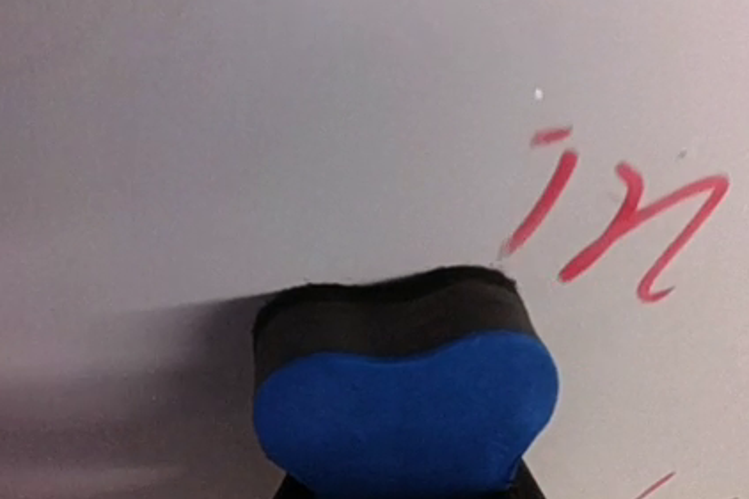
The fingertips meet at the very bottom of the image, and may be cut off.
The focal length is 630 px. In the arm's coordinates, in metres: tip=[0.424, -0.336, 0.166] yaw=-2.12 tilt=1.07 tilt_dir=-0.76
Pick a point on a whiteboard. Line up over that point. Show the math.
Whiteboard: pixel (208, 27)
Where the gripper would land: (404, 480)
Gap right in the image ≈ -0.040 m
Gap up in the image ≈ 0.039 m
Image right, in the arm's axes = (cos(yaw), sin(yaw)) = (cos(-2.12), sin(-2.12)) = (-0.522, -0.853)
Image up, in the arm's axes = (-sin(yaw), cos(yaw)) = (0.853, -0.522)
Move = gap right · image right + gap up · image up = -0.040 · (-0.522, -0.853) + 0.039 · (0.853, -0.522) = (0.054, 0.014) m
New position = tip + move = (0.424, -0.336) + (0.054, 0.014) = (0.478, -0.322) m
Distance to move = √(0.054² + 0.014²) = 0.056 m
Lined up before moving (within 0.02 m)? 0.056 ≥ 0.02, so no
